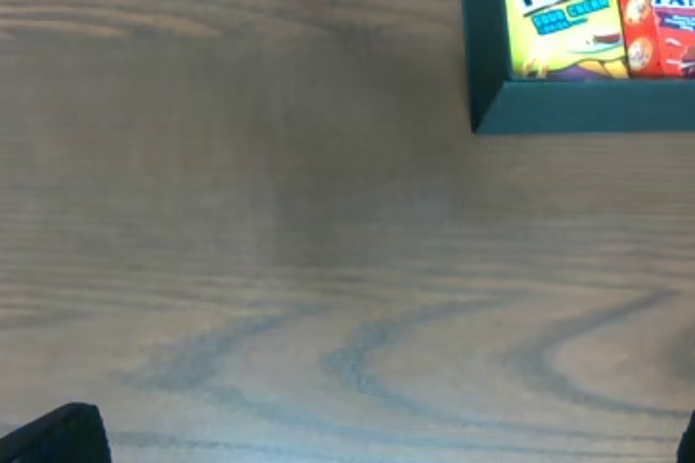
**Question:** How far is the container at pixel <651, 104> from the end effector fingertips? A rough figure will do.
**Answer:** 327 mm.

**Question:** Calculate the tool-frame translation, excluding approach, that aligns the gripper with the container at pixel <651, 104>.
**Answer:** Right: 156 mm, then down: 28 mm.

